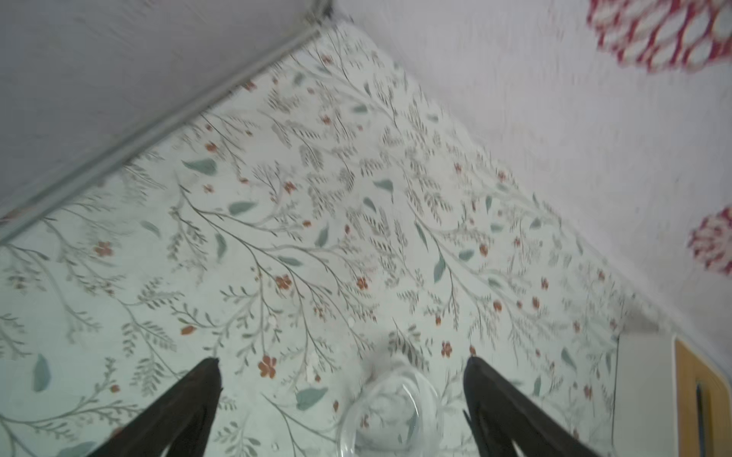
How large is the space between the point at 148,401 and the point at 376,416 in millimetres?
200

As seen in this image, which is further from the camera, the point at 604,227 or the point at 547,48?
the point at 604,227

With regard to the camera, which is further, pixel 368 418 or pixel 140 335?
pixel 368 418

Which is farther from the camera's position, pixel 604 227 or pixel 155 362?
pixel 604 227

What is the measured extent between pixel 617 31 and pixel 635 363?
421 mm

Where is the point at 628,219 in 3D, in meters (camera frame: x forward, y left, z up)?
(0.423, -0.465, 0.011)

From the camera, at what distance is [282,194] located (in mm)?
297

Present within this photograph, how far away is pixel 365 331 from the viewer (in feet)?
0.911

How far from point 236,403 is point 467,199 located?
1.221ft

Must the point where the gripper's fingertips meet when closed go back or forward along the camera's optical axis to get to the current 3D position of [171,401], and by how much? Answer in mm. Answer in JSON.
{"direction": "back", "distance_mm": 24}

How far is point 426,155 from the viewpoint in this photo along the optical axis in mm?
389

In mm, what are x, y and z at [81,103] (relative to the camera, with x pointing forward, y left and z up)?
(261, 273, 118)

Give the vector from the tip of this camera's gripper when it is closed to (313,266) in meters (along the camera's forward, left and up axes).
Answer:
(0.187, 0.039, 0.009)

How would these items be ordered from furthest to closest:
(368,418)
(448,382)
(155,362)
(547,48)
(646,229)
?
(646,229), (547,48), (448,382), (368,418), (155,362)

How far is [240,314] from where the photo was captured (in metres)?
0.246

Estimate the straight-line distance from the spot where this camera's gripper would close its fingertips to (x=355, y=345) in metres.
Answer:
0.187

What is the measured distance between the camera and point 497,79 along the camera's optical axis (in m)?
0.397

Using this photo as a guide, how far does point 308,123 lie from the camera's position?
13.36 inches

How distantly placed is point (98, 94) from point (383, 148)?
327 mm

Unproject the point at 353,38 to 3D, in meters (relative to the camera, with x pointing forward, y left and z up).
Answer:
(0.421, -0.010, 0.290)

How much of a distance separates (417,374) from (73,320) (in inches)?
12.50

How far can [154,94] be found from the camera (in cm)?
31.5

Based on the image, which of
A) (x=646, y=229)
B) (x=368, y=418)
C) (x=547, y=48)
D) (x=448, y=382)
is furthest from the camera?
(x=646, y=229)

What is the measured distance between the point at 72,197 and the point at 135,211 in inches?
2.01

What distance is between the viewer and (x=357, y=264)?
29.9 cm

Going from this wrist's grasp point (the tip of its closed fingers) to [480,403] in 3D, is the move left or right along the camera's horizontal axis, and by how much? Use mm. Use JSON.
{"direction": "right", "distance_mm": 43}

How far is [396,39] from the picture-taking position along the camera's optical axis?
1.452ft
